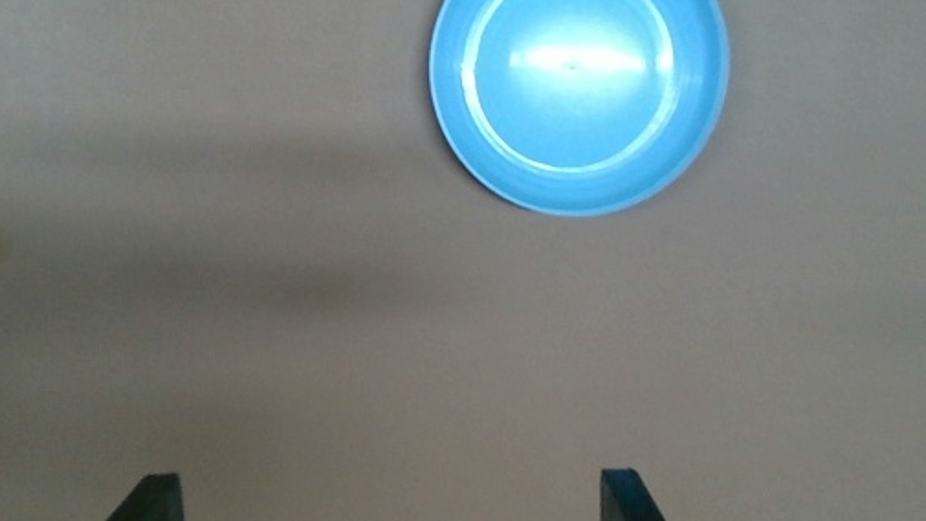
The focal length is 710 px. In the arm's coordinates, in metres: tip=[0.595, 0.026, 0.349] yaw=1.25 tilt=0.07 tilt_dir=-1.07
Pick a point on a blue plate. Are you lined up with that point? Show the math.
Blue plate: pixel (580, 63)
Where the gripper would land: (443, 224)
Error right in the picture ≈ 0.094 m
Error up in the picture ≈ 0.112 m
Picture right, in the arm's axes = (cos(yaw), sin(yaw)) = (cos(1.25), sin(1.25)) = (0.315, 0.949)
Picture up, in the arm's axes = (-sin(yaw), cos(yaw)) = (-0.949, 0.315)
Move = error right × picture right + error up × picture up = 0.094 × (0.315, 0.949) + 0.112 × (-0.949, 0.315) = (-0.077, 0.124) m
Target = tip + move = (0.595, 0.026) + (-0.077, 0.124) = (0.518, 0.150) m
Length of the move = √((-0.077)² + 0.124²) = 0.146 m
Lined up (within 0.02 m)? 0.146 ≥ 0.02, so no
